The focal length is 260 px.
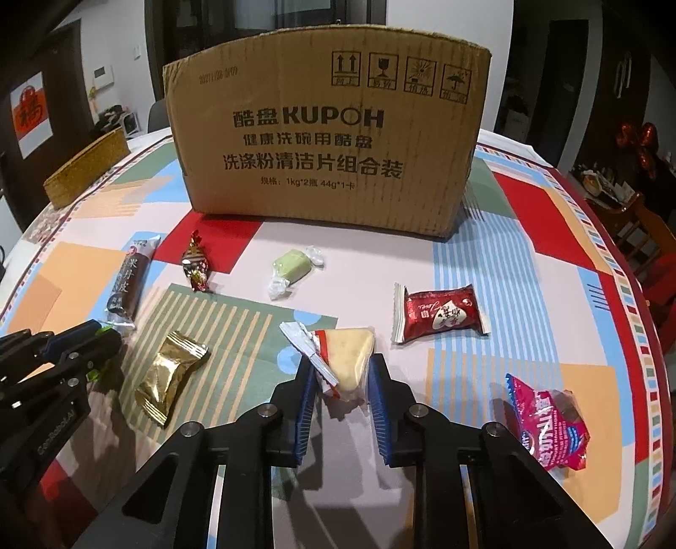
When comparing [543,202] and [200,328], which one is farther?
[543,202]

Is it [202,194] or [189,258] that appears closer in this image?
[189,258]

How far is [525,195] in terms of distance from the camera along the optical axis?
0.899 ft

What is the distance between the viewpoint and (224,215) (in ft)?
0.740

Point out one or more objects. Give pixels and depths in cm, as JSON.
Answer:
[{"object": "large cardboard box", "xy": [329, 144], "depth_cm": 15.2}, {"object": "pink packet", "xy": [546, 422], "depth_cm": 8.2}, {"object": "pale yellow wedge snack", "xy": [344, 357], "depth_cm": 12.2}, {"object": "pale green candy", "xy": [291, 266], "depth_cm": 16.9}, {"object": "red packet", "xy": [439, 313], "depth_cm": 13.7}]

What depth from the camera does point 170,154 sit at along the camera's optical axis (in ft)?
1.249

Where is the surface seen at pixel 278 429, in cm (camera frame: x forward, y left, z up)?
(7.1, 2.0, -4.3)

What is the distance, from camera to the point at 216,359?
13.7 centimetres

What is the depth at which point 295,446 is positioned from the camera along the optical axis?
0.065 m

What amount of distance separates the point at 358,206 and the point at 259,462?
0.175 meters

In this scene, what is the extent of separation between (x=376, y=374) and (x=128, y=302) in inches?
7.23

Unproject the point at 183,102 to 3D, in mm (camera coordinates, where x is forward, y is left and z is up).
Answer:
(130, 119, 141)

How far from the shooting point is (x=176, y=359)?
0.124 metres

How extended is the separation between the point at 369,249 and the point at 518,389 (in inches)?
5.50

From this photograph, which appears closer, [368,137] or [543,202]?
[368,137]

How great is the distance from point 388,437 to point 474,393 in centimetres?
8.4

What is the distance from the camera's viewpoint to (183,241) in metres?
0.204

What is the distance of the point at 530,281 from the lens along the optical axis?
0.579 feet
